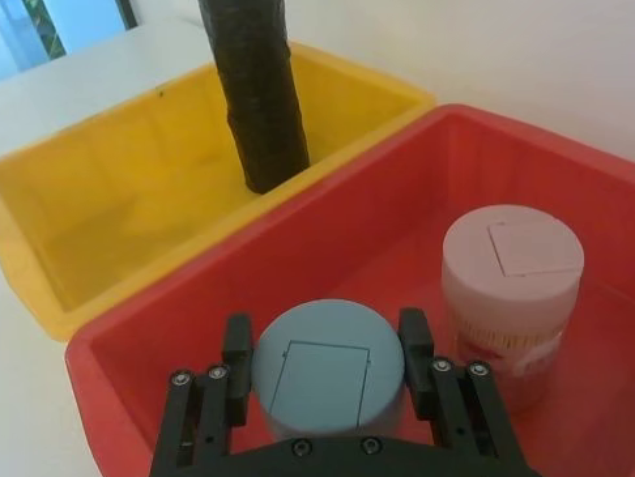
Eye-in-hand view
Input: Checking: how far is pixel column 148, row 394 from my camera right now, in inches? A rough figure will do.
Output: Around 9 in.
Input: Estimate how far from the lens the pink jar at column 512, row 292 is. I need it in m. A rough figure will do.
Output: The camera is 0.18 m from the pink jar at column 512, row 292.
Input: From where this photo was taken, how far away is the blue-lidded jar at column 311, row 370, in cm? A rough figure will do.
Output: About 17 cm.
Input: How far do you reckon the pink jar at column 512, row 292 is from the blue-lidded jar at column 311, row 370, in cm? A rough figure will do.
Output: Looks like 7 cm.
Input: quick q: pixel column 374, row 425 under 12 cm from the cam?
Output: nope
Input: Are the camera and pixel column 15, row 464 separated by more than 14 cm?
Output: yep
